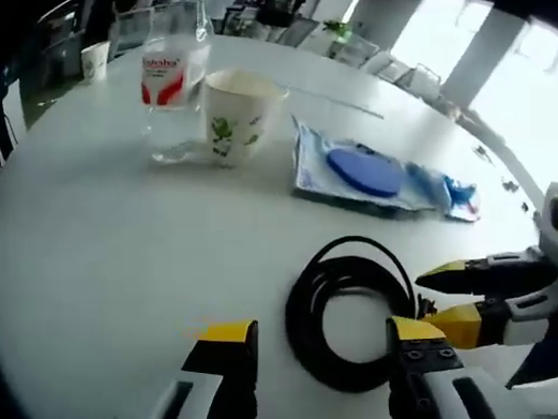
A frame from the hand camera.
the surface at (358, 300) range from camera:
16 cm
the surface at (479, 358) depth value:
13 cm
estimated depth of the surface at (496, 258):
13 cm
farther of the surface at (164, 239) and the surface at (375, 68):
The surface at (375, 68)
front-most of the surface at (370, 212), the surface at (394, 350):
The surface at (394, 350)
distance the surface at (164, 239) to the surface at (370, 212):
20 cm
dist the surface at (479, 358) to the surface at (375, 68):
194 cm
